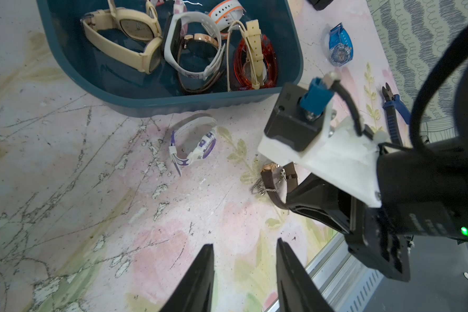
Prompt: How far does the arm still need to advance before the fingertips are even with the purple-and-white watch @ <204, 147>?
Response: 11.2 centimeters.

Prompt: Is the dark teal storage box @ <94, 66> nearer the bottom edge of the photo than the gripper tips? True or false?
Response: False.

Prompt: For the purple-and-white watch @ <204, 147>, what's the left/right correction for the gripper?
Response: 4.4 centimeters to the left.

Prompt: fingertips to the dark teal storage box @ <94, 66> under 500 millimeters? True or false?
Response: True.

